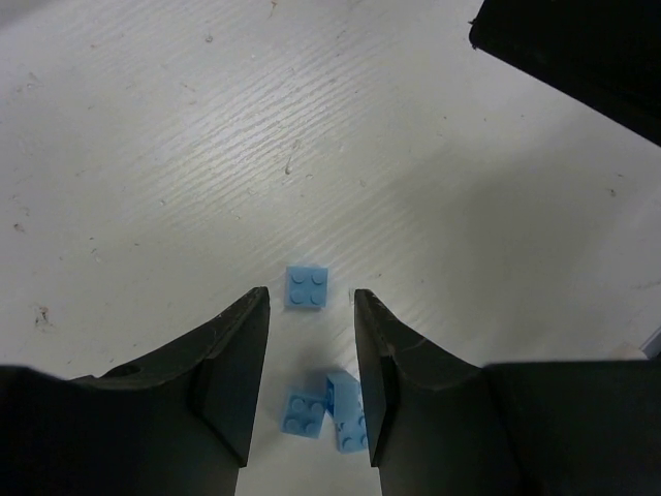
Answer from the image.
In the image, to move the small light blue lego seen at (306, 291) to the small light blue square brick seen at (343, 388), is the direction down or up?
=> down
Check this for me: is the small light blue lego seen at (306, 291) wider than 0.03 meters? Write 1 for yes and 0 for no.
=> 0
